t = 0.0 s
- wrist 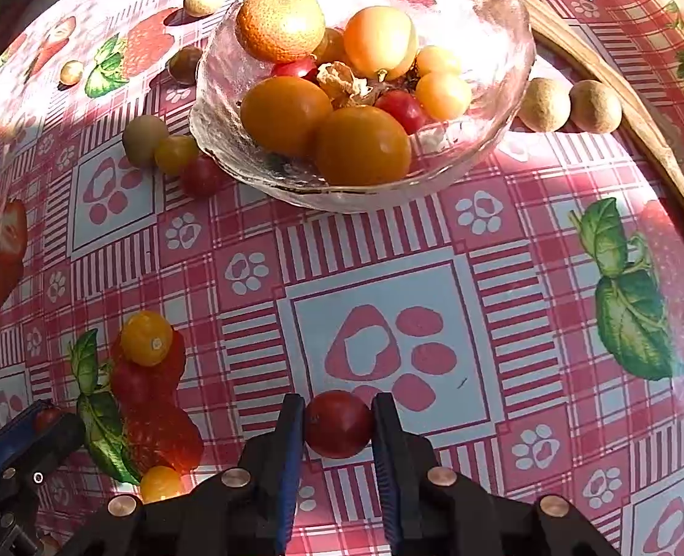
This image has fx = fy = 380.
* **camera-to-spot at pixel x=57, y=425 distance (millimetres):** 124
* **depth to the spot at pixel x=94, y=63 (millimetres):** 224
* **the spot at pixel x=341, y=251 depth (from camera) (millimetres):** 152
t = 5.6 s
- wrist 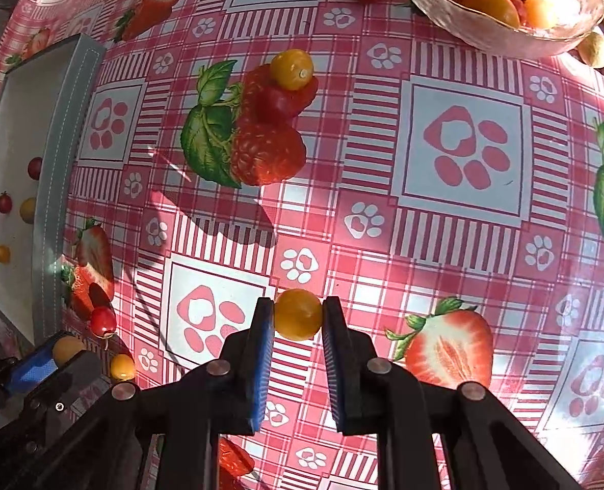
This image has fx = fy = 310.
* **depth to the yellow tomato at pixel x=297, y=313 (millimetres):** 121
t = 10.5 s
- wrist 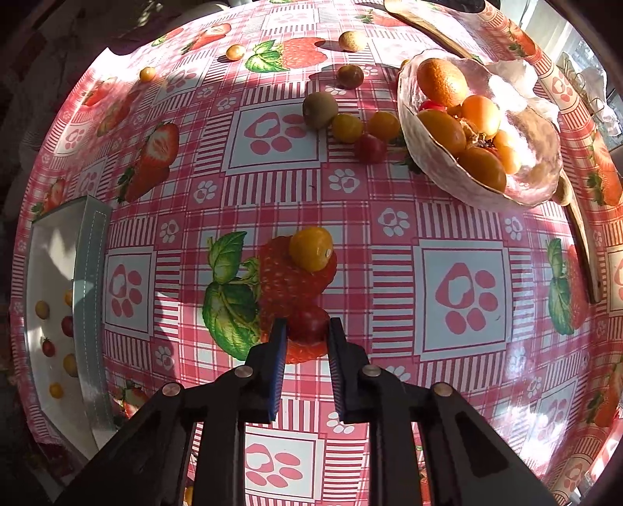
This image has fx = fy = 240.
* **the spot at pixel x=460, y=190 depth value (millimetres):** 106
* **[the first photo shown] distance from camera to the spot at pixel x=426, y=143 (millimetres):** 153
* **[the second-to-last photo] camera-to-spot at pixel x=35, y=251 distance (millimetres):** 194
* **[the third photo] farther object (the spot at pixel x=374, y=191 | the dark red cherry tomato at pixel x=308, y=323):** spot at pixel x=374, y=191
